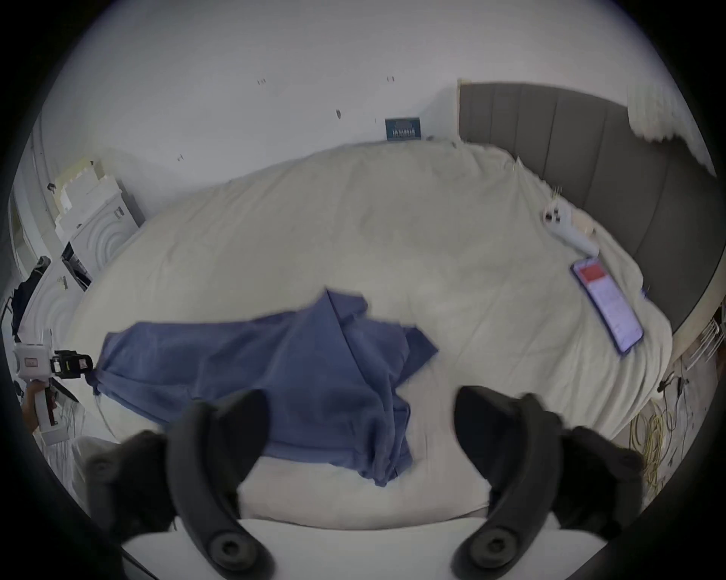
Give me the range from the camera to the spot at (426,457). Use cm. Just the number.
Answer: 14.6
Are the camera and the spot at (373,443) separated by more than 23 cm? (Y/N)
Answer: N
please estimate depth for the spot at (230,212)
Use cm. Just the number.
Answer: 52.1
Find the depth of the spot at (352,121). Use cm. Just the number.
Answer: 85.3
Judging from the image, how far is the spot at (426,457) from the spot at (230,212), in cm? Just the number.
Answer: 68.7
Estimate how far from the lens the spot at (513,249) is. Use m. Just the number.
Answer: 0.274
